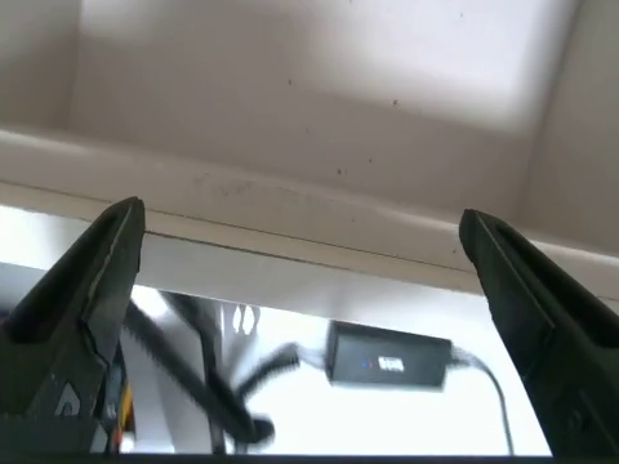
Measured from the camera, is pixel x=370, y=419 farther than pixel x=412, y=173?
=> yes
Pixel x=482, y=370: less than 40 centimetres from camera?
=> no
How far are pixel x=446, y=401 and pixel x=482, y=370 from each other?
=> 8.9 centimetres
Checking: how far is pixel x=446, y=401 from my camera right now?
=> 81.3 centimetres
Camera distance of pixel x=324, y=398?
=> 76.9 centimetres
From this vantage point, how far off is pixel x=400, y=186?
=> 33.5 centimetres
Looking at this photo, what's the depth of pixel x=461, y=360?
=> 79.0 centimetres
